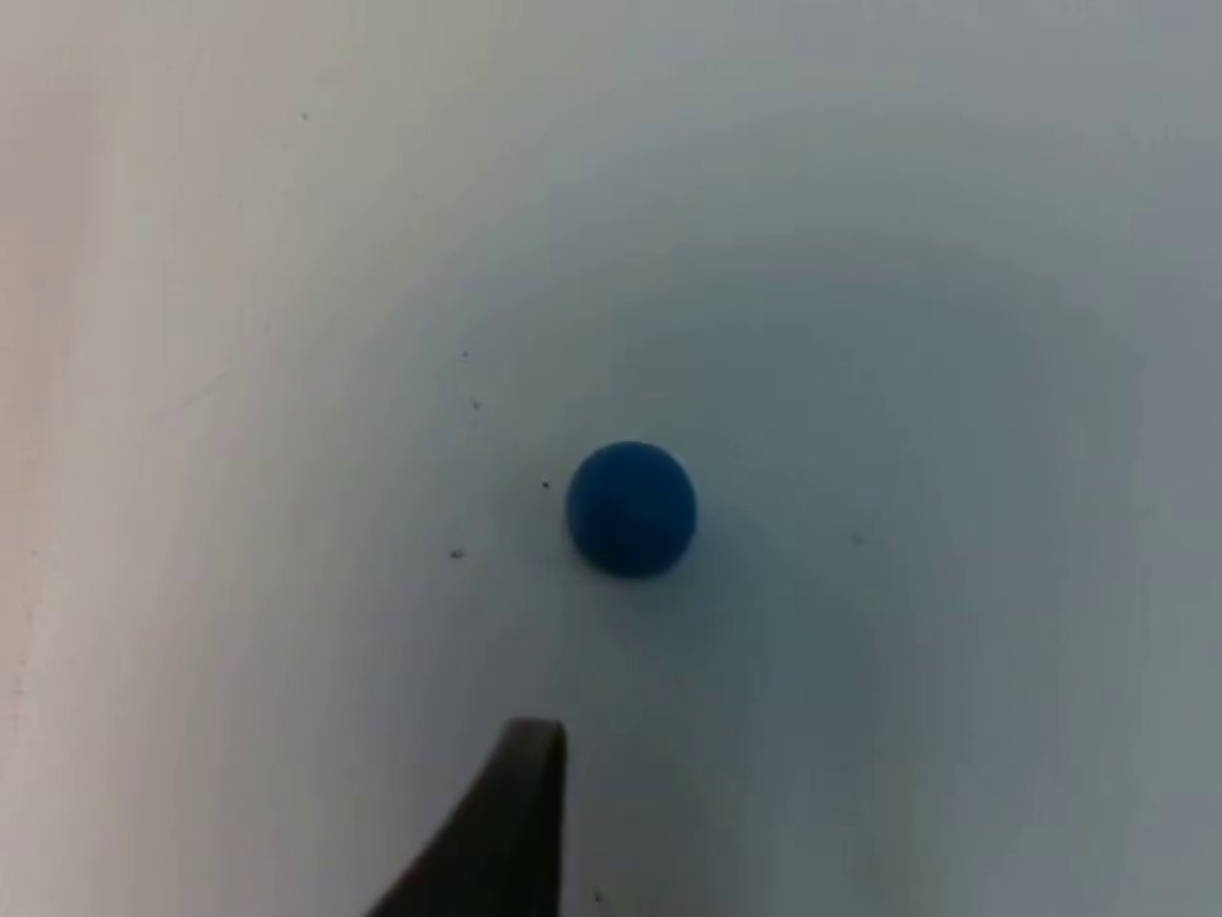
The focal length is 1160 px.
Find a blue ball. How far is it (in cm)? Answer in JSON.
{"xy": [631, 507], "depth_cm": 40.1}
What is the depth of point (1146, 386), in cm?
39.8
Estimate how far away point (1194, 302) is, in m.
0.406
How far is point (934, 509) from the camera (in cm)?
39.2
